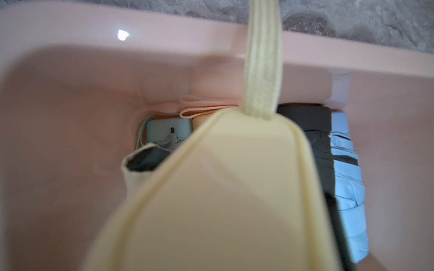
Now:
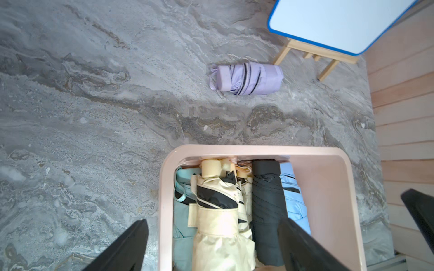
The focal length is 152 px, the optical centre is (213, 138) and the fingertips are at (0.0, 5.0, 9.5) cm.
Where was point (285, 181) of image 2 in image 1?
[335, 145]
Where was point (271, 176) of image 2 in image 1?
[314, 134]
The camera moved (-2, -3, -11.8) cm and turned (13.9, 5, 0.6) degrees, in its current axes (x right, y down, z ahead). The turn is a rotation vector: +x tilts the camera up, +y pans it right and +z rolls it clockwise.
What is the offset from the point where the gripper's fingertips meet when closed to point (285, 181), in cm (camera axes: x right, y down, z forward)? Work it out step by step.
In image 1: (335, 145)
Lens distortion: small
With the camera's turn undone = (335, 145) rotated by (-13.9, -5, -0.6) degrees = (319, 180)
Disparity in x = 319 - 285 = 34 px
Pixels from centre = 319 - 213 = 106 px
Depth = (focal length × move right - pixels from centre × move ahead) / disparity = (152 × (-2) - 106 × (-11.8)) / 34 = (-304 - (-1250.8)) / 34 = 946.8 / 34 = 27.8 cm
Right of the camera ≈ 13.2 cm
Down from the camera ≈ 7.3 cm
From the fingertips = (right, down, depth) - fingertips = (13.2, 7.3, 27.8) - (0.0, 5.0, 9.5) = (13.2, 2.3, 18.3) cm
Between the fingers? no
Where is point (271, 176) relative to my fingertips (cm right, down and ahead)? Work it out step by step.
In image 1: (314, 134)
Lens distortion: small
With the camera's turn undone = (314, 134) rotated by (-13.9, -5, -0.6) degrees = (298, 170)
Disparity in x = 298 - 271 = 27 px
Pixels from centre = 298 - 213 = 85 px
Depth = (focal length × move right - pixels from centre × move ahead) / disparity = (152 × (-2) - 85 × (-11.8)) / 27 = (-304 - (-1003)) / 27 = 699 / 27 = 25.9 cm
Right of the camera ≈ 9.8 cm
Down from the camera ≈ 5.9 cm
From the fingertips = (right, down, depth) - fingertips = (9.8, 5.9, 25.9) - (0.0, 5.0, 9.5) = (9.8, 0.9, 16.4) cm
Between the fingers? no
